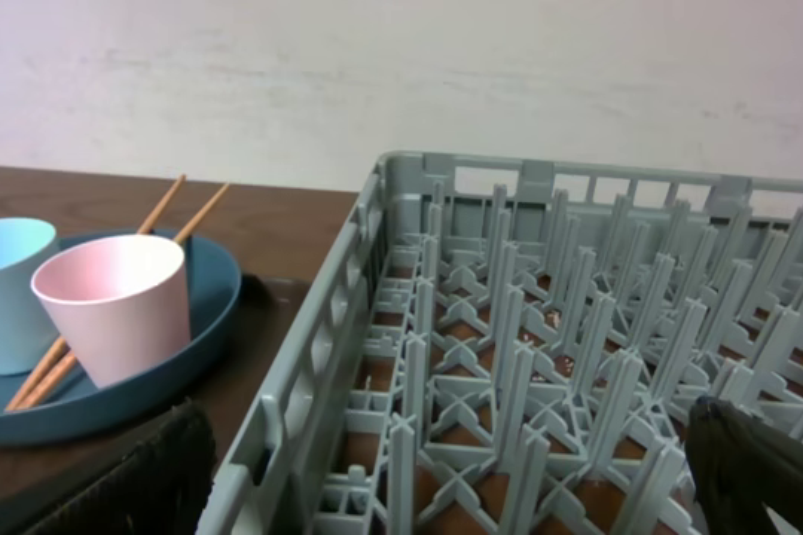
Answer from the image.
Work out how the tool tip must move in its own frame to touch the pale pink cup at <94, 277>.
8.5 inches left; 2.3 inches down; 7.6 inches forward
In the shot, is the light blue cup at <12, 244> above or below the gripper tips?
above
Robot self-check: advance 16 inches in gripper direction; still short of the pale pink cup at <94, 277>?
no
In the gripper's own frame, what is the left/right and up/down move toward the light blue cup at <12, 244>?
11.1 inches left; 1.8 inches down
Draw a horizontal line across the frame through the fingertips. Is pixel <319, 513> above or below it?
below
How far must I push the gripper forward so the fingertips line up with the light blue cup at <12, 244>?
about 8.5 inches
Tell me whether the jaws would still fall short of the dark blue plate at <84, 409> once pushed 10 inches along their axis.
no
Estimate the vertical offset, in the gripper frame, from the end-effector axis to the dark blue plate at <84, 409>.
4.0 inches down
